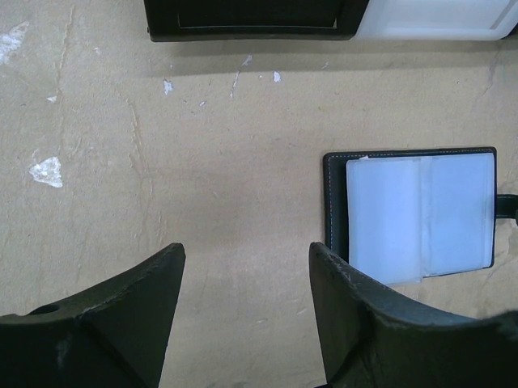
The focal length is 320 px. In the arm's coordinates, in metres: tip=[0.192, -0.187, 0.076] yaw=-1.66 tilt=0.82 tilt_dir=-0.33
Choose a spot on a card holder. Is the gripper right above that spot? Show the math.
Card holder: at (410, 214)
Going straight down, the gripper lands at: (225, 230)
Gap right in the image ≈ 0.138 m
Gap up in the image ≈ 0.008 m
Image right, in the arm's axes = (cos(yaw), sin(yaw)) = (cos(-1.66), sin(-1.66)) = (-0.089, -0.996)
Image up, in the arm's axes = (-sin(yaw), cos(yaw)) = (0.996, -0.089)
Move = gap right × image right + gap up × image up = 0.138 × (-0.089, -0.996) + 0.008 × (0.996, -0.089) = (-0.004, -0.138) m
Goal = tip + move = (0.192, -0.187) + (-0.004, -0.138) = (0.188, -0.325) m
Length of the move = √((-0.004)² + (-0.138)²) = 0.138 m
Lined up (within 0.02 m)? 0.138 ≥ 0.02, so no
